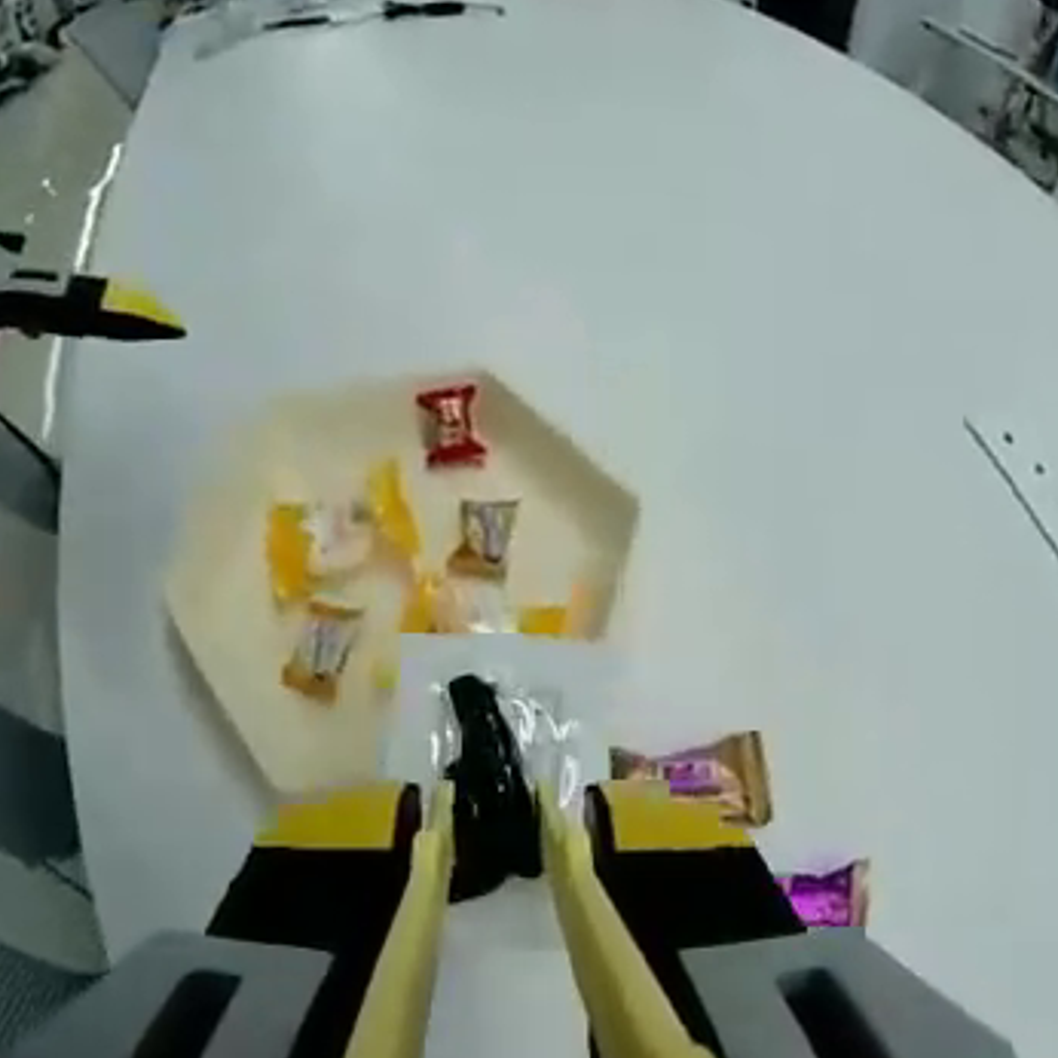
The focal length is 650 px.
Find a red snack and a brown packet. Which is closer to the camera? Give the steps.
Red snack: pixel (451, 441), depth ≈ 32.6 cm
Brown packet: pixel (723, 775), depth ≈ 23.5 cm
Comparison: 23.5 < 32.6
Answer: brown packet
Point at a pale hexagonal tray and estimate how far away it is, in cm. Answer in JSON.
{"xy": [310, 447], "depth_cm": 33.4}
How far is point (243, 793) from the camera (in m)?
0.245
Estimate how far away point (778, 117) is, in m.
0.634
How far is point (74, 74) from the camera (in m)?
3.495
